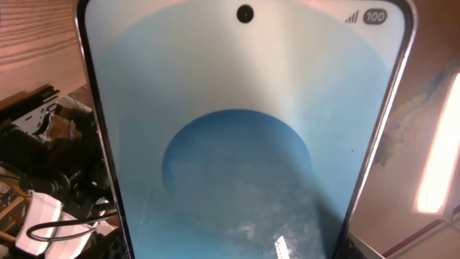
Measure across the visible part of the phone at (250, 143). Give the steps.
Actual size ≈ 7.2 cm
Endpoints: (102, 143), (376, 143)
Size in the image = 376 - 102 = 274 px
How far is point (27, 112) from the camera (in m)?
0.460
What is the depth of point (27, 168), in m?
0.410
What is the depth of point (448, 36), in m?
0.756
